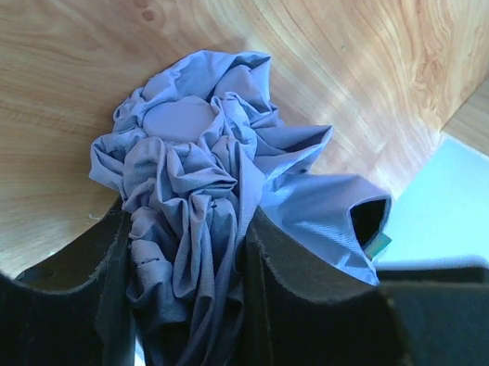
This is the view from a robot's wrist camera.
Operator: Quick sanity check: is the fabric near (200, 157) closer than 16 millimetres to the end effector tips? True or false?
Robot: false
